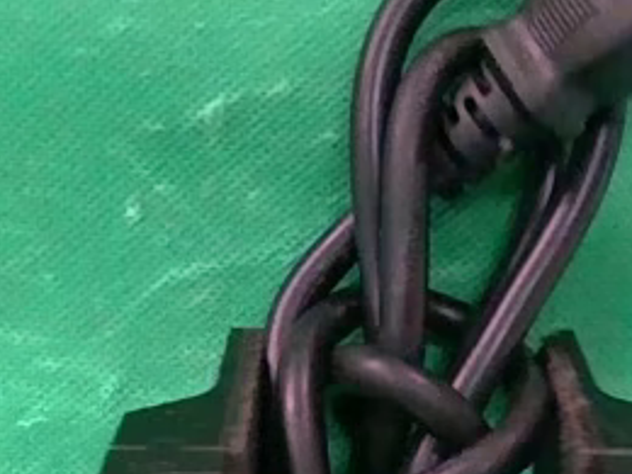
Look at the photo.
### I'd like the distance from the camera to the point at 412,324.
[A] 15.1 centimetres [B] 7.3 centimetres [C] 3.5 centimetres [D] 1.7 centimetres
A

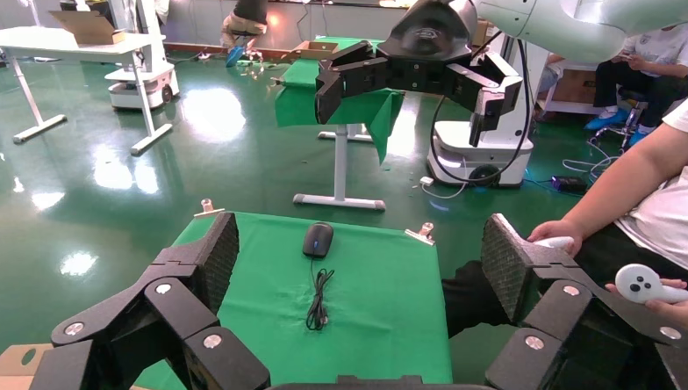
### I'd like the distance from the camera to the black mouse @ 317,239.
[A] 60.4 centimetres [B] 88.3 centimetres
B

